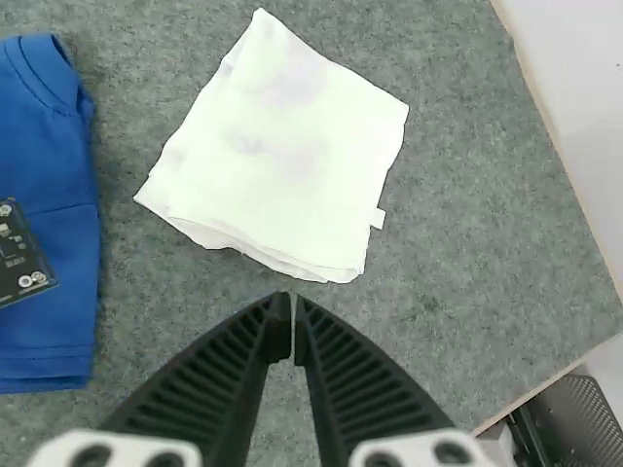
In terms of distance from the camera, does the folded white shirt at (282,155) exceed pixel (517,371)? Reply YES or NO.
NO.
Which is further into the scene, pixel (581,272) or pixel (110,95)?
Pixel (581,272).
